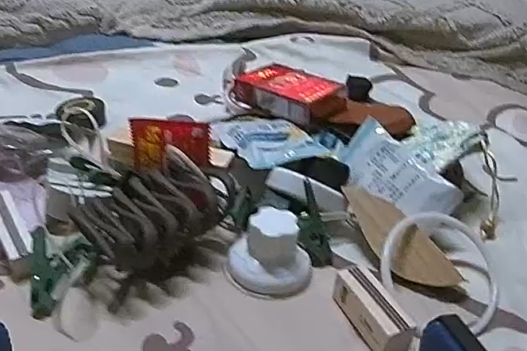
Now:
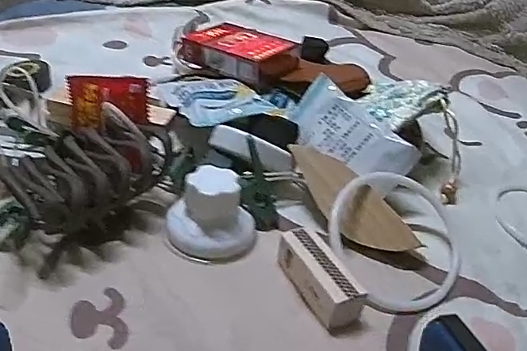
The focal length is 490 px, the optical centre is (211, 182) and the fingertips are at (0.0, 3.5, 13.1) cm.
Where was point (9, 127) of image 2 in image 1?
[72, 165]
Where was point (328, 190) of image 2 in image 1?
[378, 230]
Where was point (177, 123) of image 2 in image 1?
[236, 165]
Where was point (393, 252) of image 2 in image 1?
[438, 287]
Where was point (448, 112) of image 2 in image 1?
[487, 152]
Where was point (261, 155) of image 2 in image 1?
[316, 197]
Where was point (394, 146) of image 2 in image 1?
[438, 187]
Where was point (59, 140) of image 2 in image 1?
[124, 180]
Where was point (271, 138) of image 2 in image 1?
[325, 180]
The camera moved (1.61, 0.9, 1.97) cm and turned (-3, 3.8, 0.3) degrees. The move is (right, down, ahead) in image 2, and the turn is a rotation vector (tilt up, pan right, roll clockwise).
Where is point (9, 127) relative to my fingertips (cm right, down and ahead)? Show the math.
Same point in image 1: (72, 165)
Lens distortion: too large to triangulate
Depth ≈ 31.5 cm
Right of the camera ≈ -13.9 cm
Down from the camera ≈ -3.8 cm
Offset = (right, down, depth) − fingertips = (-13.9, -3.8, 31.5) − (0.0, 3.5, 13.1) = (-13.9, -7.3, 18.4) cm
Between the fingers? no
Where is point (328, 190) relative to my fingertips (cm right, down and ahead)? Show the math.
Same point in image 1: (378, 230)
Lens distortion: too large to triangulate
Depth ≈ 27.9 cm
Right of the camera = (x − centre x) × depth ÷ focal length = (328 − 211) × 27.9 ÷ 490 = 6.7 cm
Down from the camera = (y − centre y) × depth ÷ focal length = (190 − 182) × 27.9 ÷ 490 = 0.5 cm
Offset = (right, down, depth) − fingertips = (6.7, 0.5, 27.9) − (0.0, 3.5, 13.1) = (6.7, -3.0, 14.8) cm
Between the fingers? no
